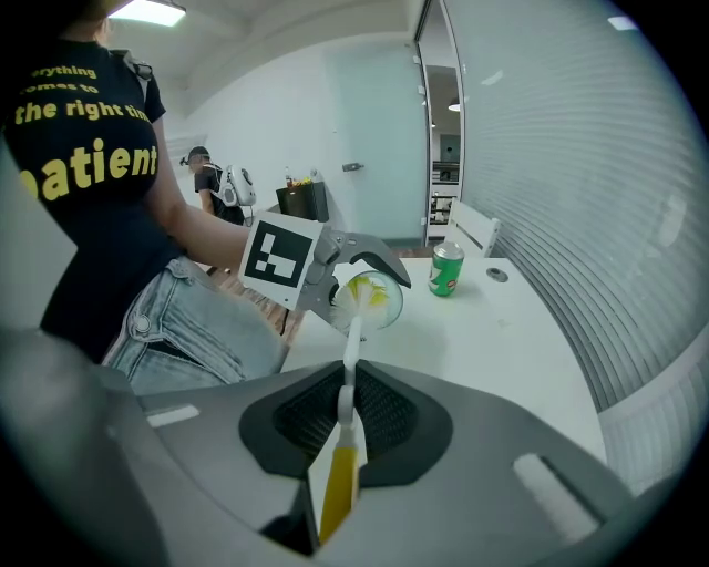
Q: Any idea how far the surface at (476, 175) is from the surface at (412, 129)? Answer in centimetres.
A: 122.6 cm
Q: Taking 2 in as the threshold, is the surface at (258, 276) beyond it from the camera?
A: yes
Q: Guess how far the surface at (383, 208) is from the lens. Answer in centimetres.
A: 190.7 cm
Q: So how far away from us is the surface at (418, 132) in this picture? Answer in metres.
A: 1.330 m
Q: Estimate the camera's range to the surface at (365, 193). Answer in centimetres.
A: 182.3 cm
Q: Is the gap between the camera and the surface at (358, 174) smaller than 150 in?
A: yes
